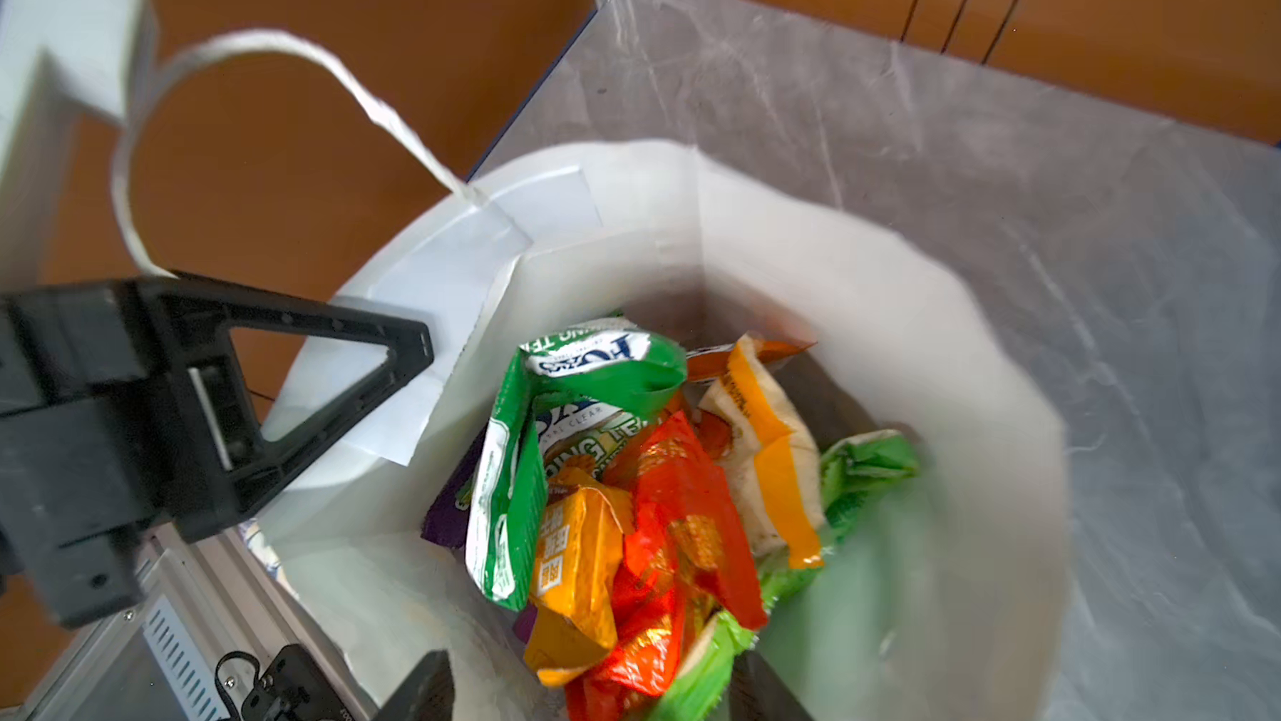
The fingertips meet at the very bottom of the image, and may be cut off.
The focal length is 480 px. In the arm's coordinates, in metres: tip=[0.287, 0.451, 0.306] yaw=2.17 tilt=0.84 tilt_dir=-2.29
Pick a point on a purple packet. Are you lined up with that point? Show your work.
Purple packet: at (446, 517)
Spot straight below the gripper: (647, 644)
Error right in the image ≈ -0.110 m
Error up in the image ≈ 0.048 m
Image right, in the arm's axes = (cos(yaw), sin(yaw)) = (cos(2.17), sin(2.17)) = (-0.564, 0.826)
Image up, in the arm's axes = (-sin(yaw), cos(yaw)) = (-0.826, -0.564)
Move = error right * image right + error up * image up = -0.110 * (-0.564, 0.826) + 0.048 * (-0.826, -0.564) = (0.022, -0.118) m
New position = tip + move = (0.287, 0.451) + (0.022, -0.118) = (0.309, 0.333) m
Length of the move = sqrt(0.022^2 + (-0.118)^2) = 0.120 m
Lined up (within 0.02 m)? 0.120 >= 0.02, so no
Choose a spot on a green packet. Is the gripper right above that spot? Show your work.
Green packet: at (603, 359)
Spot straight below the gripper: (647, 644)
Error right in the image ≈ -0.006 m
Error up in the image ≈ 0.080 m
Image right, in the arm's axes = (cos(yaw), sin(yaw)) = (cos(2.17), sin(2.17)) = (-0.564, 0.826)
Image up, in the arm's axes = (-sin(yaw), cos(yaw)) = (-0.826, -0.564)
Move = error right * image right + error up * image up = -0.006 * (-0.564, 0.826) + 0.080 * (-0.826, -0.564) = (-0.063, -0.050) m
New position = tip + move = (0.287, 0.451) + (-0.063, -0.050) = (0.224, 0.401) m
Length of the move = sqrt((-0.063)^2 + (-0.050)^2) = 0.080 m
Lined up (within 0.02 m)? 0.080 >= 0.02, so no
